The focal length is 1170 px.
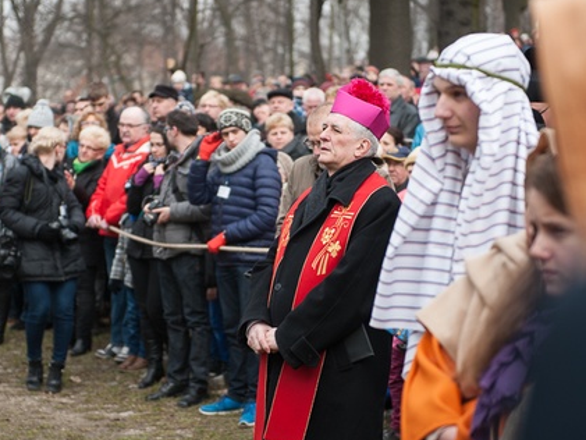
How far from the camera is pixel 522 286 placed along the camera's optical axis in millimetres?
2592

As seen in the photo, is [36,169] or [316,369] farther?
[36,169]

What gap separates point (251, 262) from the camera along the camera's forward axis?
8923mm

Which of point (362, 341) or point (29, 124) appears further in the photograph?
point (29, 124)

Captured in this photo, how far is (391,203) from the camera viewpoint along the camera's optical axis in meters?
5.00

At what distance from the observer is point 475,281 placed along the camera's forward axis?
105 inches

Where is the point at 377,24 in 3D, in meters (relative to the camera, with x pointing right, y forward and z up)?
(1.11, 15.47, 2.57)

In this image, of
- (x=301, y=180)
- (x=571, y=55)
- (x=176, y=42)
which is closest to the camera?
(x=571, y=55)

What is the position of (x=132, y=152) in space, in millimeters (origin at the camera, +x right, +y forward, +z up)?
(-1479, 10814, 624)

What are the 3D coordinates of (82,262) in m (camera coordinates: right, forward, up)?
(-1.82, 10.12, -0.37)

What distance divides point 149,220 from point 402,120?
12.0ft

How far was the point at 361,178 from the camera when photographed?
5.10 metres

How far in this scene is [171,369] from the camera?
9828 mm

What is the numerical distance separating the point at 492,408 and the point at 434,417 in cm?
16

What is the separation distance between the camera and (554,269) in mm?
2356

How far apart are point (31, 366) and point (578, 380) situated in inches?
371

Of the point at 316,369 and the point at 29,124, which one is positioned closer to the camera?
the point at 316,369

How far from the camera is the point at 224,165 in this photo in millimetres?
9053

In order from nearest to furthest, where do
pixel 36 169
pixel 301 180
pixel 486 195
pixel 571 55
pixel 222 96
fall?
pixel 571 55 → pixel 486 195 → pixel 301 180 → pixel 36 169 → pixel 222 96

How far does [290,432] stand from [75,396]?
216 inches

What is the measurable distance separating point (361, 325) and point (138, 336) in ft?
21.5

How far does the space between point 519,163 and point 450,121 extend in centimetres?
28

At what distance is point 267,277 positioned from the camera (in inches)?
208
